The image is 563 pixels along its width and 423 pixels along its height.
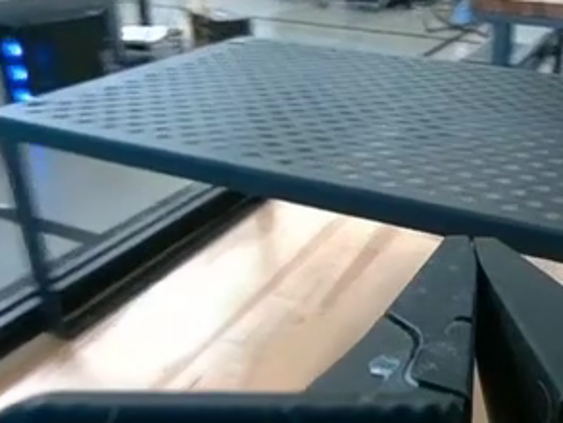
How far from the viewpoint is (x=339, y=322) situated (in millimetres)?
388

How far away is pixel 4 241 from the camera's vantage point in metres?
2.314

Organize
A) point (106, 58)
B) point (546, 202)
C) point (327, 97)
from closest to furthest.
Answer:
point (546, 202)
point (327, 97)
point (106, 58)

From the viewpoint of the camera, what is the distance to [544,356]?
0.205ft

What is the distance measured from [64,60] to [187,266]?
340.8 cm

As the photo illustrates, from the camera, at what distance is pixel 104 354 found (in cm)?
37.8

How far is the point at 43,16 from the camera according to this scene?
354.8cm

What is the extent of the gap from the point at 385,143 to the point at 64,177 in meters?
2.633

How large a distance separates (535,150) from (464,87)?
105mm

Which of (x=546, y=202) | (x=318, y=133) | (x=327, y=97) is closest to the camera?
(x=546, y=202)

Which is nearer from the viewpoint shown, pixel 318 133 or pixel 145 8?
pixel 318 133

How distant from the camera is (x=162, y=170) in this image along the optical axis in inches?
11.32

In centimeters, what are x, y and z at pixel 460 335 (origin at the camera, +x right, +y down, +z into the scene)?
(2.0, 1.4, 6.9)

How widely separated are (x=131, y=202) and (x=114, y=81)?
85.98 inches

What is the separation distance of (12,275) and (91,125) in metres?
1.936

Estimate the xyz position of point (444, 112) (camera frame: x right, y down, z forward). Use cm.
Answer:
(8.6, -5.2, 31.9)

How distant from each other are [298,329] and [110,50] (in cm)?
365.6

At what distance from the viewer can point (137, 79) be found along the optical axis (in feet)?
1.253

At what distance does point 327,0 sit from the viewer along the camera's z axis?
4303 millimetres

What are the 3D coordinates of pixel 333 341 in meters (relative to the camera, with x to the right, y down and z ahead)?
(0.032, 0.076, 0.372)

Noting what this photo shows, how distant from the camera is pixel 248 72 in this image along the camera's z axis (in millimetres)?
397

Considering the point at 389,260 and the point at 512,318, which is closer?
the point at 512,318

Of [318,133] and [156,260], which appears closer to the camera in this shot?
[318,133]
